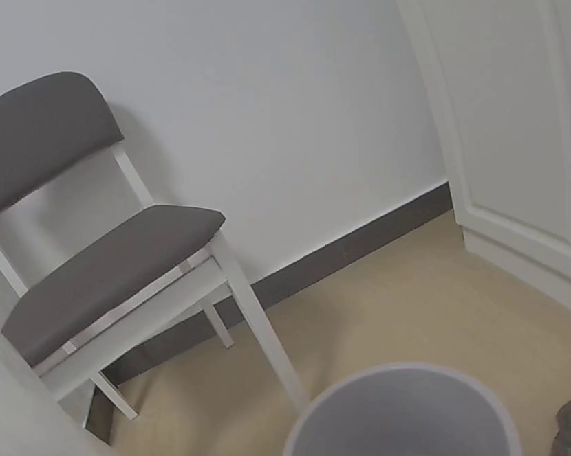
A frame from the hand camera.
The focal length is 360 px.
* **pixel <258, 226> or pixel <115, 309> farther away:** pixel <258, 226>
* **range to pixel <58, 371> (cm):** 35.7
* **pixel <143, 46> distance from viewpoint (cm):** 75.0
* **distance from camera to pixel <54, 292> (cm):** 47.7
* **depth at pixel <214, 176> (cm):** 88.4
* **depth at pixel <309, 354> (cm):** 78.6
